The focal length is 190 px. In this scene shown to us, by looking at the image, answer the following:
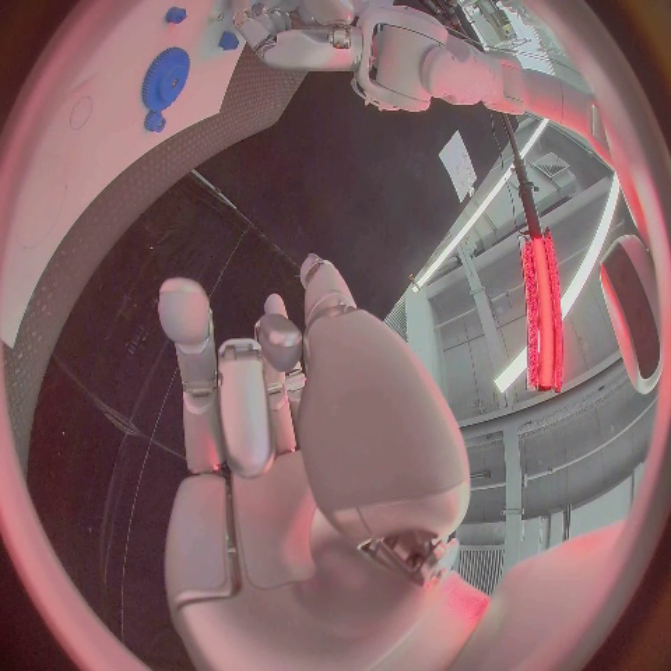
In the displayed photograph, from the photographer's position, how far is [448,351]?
267.2 cm

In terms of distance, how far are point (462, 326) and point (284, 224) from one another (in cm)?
289.9

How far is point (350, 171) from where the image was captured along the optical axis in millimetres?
792

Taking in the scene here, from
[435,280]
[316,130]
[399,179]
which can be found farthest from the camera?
[435,280]

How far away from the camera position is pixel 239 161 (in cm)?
66.8

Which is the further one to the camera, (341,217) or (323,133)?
(341,217)

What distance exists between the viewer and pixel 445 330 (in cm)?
276.6

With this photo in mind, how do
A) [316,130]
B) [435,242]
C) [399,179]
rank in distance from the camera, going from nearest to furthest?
[316,130], [399,179], [435,242]

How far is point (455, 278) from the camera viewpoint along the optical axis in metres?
2.62

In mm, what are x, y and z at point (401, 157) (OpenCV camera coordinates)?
(376, -742, 776)

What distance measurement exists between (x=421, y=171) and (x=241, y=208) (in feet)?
3.16

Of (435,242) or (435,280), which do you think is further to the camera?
(435,280)

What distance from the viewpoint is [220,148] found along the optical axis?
30.0 centimetres

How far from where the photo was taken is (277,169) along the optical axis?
730mm

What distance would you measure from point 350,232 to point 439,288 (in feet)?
8.07

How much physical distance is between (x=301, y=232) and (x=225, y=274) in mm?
412

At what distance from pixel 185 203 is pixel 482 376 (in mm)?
3240

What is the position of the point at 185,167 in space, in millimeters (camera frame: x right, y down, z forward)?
(-262, -244, 228)

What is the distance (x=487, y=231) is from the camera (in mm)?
2428

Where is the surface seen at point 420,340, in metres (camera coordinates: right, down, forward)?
(1.173, 0.059, 2.292)

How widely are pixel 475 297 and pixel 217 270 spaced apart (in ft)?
9.02

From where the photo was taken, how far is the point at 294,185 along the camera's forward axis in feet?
2.57

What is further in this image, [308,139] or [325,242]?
[325,242]
